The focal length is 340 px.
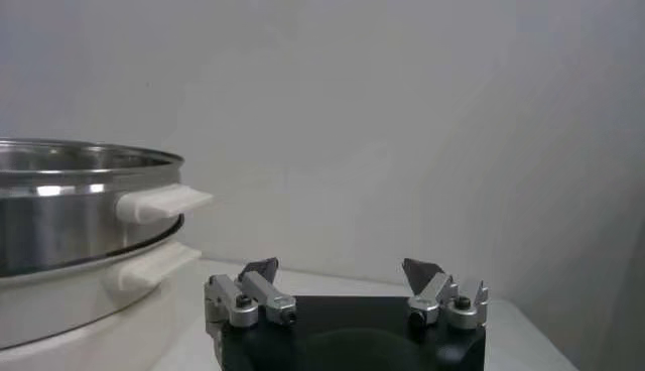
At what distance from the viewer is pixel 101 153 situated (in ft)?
1.478

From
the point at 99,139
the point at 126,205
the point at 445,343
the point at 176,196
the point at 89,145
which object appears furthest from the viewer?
the point at 99,139

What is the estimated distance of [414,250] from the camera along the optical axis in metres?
0.618

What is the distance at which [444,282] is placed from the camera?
17.2 cm

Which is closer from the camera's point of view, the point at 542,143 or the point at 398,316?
the point at 398,316

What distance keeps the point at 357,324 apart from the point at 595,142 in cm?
60.9

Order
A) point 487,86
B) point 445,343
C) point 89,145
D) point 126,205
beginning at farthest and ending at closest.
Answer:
1. point 487,86
2. point 89,145
3. point 126,205
4. point 445,343

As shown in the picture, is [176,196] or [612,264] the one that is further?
[612,264]

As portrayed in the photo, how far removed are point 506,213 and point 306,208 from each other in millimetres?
357

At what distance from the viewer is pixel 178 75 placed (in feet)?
2.044

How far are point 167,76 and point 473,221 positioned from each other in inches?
24.58

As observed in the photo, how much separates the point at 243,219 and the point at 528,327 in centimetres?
52.1

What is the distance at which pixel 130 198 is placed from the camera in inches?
10.75

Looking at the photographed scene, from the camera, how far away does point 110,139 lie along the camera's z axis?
65.9 cm

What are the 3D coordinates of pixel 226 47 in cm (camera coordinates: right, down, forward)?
(-18.2, -25.8, 60.7)

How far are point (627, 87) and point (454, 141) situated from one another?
27.9 centimetres

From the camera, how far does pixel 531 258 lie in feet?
1.957

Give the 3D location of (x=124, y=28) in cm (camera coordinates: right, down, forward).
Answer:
(-38.2, -30.3, 62.6)

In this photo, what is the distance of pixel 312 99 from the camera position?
0.597m

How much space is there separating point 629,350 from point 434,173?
484 mm

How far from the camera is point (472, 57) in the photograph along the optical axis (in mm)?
552

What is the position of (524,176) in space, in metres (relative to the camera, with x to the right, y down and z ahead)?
(0.342, -0.022, 0.573)

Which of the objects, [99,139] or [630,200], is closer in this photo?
[630,200]
